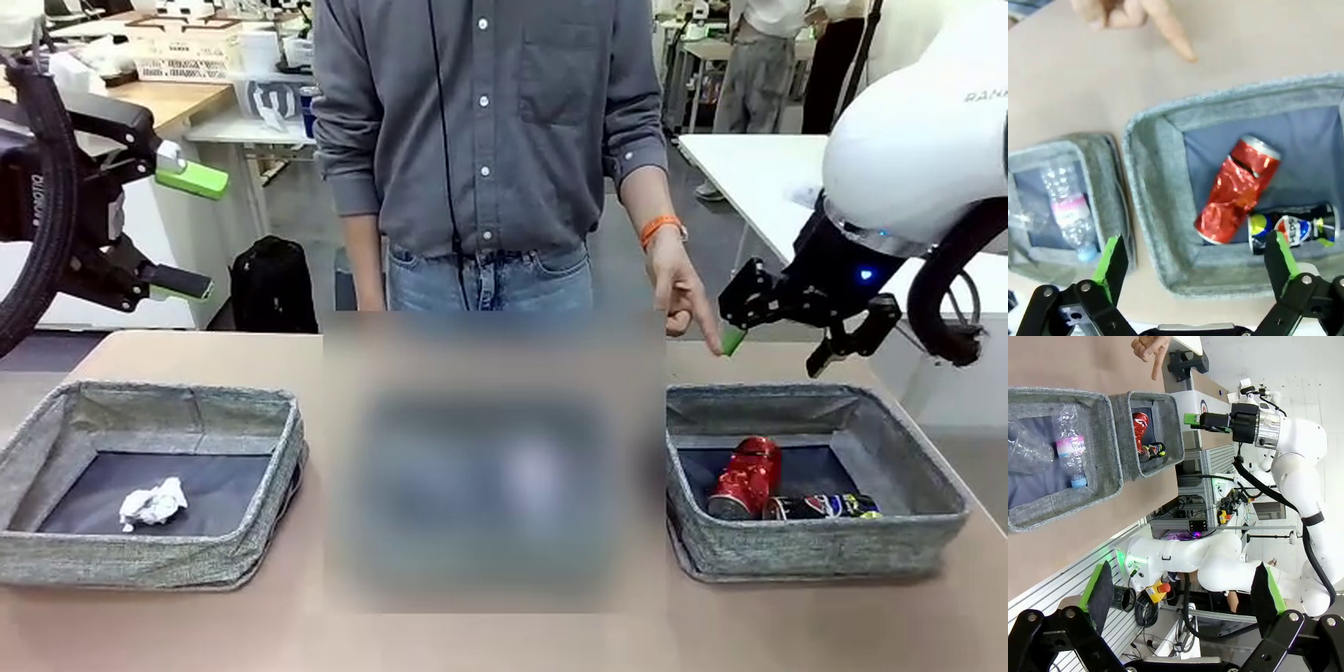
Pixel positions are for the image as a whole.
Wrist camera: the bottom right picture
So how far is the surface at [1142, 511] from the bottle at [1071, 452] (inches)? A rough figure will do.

The direct distance between the surface at [1142, 511] and the bottle at [1071, 452] works out to 14 in.

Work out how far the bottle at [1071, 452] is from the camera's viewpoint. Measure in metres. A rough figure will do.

From the viewpoint of this photo, the bottle at [1071, 452] is 0.45 m away.

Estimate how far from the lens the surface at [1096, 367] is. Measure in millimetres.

Seen from the camera, the surface at [1096, 367] lies at a depth of 571 mm.

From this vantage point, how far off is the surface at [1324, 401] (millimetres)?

Measured from the camera, the surface at [1324, 401] is 2614 mm away.

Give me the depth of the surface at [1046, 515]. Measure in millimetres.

The camera sees the surface at [1046, 515] at a depth of 431 mm.

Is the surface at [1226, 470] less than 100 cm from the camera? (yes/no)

No.

